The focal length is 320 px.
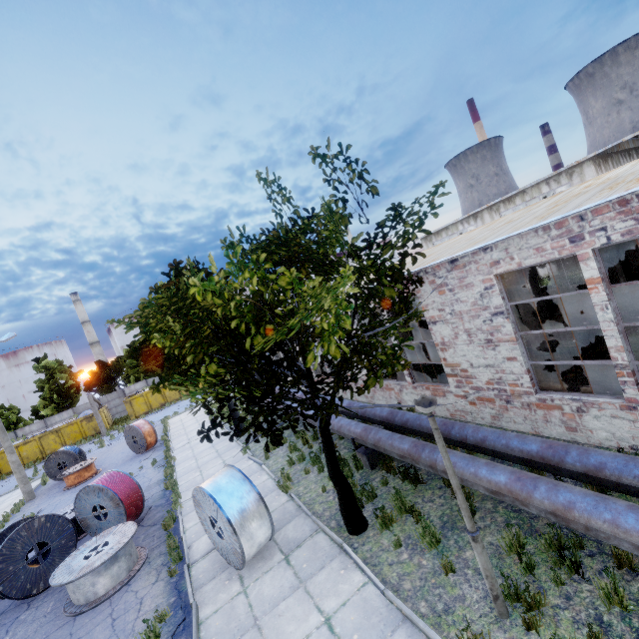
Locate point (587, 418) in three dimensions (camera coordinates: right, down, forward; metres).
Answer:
(5.93, 2.20, 7.07)

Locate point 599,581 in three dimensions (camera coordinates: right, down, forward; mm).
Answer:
(3784, 3541, 4316)

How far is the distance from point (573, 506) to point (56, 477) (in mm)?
28059

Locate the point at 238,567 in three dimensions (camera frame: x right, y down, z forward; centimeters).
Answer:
(-187, 572, 736)

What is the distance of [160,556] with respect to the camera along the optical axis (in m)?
9.07

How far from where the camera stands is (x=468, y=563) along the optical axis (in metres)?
5.53

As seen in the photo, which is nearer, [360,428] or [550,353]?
[360,428]

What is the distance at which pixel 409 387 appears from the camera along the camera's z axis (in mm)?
11930

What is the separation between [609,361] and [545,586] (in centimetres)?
435

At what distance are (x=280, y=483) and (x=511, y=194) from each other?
29173 mm

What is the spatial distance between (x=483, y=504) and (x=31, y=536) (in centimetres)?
1270

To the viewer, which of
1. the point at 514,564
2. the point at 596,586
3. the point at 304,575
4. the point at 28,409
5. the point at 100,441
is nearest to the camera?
the point at 596,586

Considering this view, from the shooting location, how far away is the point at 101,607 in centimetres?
790

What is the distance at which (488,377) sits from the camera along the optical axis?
8867 mm

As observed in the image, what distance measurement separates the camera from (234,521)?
689cm

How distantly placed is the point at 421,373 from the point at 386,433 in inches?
205

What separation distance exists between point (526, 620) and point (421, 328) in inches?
866

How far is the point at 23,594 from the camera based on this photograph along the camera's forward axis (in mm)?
9086

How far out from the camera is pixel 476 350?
350 inches

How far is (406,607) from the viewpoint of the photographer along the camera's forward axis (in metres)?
5.05

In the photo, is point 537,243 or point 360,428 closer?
point 537,243

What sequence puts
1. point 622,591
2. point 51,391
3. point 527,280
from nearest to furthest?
point 622,591, point 527,280, point 51,391

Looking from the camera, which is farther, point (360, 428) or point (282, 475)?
point (282, 475)
